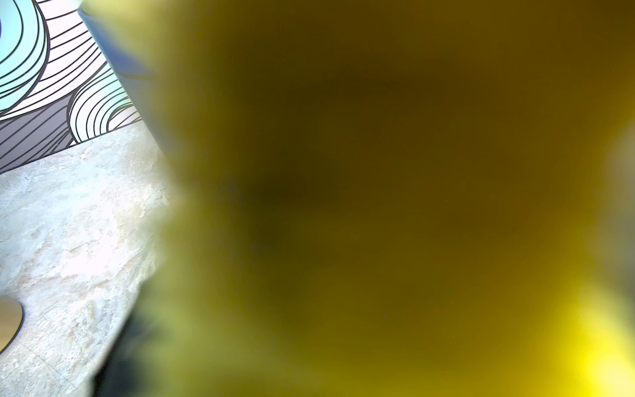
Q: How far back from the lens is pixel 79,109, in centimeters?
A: 39.5
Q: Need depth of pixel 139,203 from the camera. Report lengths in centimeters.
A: 31.8
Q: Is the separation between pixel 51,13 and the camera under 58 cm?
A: yes
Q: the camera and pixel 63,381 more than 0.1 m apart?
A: yes
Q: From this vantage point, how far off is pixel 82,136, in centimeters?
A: 41.4
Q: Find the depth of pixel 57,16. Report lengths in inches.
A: 12.9
